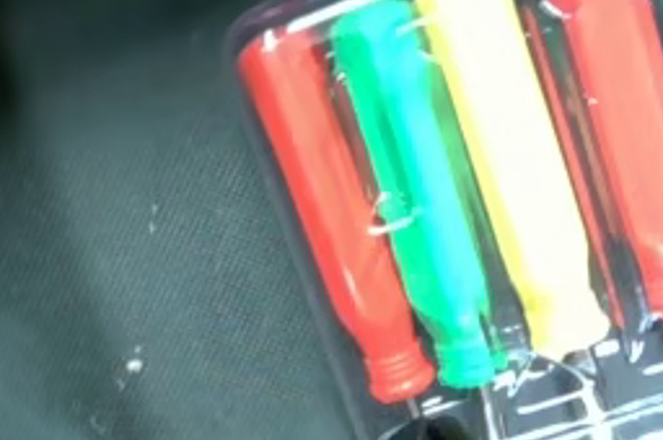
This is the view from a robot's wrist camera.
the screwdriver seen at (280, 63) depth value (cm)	11.4
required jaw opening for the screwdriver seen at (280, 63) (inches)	0.4
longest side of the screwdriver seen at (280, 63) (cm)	5.5
